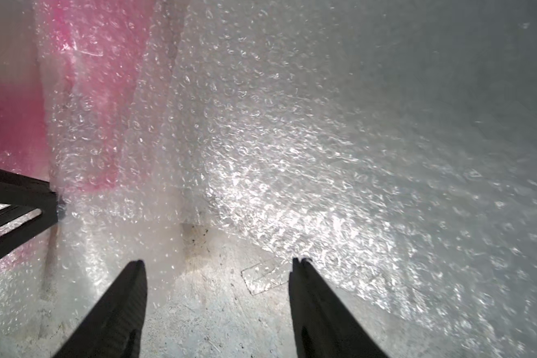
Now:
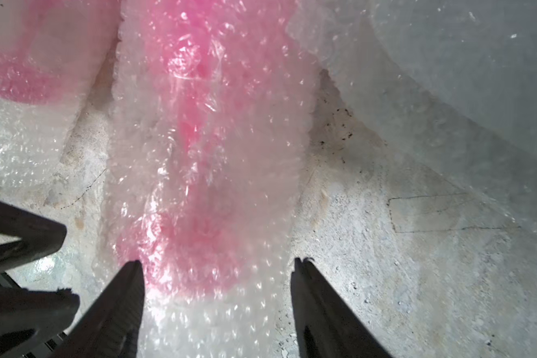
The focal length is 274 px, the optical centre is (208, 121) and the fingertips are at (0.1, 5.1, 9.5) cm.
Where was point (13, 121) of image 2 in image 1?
out of view
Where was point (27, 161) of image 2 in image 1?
[10, 312]
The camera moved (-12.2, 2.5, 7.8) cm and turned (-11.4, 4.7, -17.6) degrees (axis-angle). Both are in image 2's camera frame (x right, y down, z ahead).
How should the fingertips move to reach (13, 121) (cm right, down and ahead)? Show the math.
In image 1: out of view, so can't triangulate
Depth: about 19.1 cm
Right of the camera = (x - centre x) * depth / focal length = (13 - 208) * 19.1 / 274 = -13.6 cm
Down from the camera = (y - centre y) * depth / focal length = (121 - 121) * 19.1 / 274 = 0.0 cm
Offset = (right, down, depth) - fingertips = (-13.6, 0.0, 19.1) - (0.1, 5.1, 9.5) = (-13.7, -5.1, 9.6) cm
Between the fingers? no
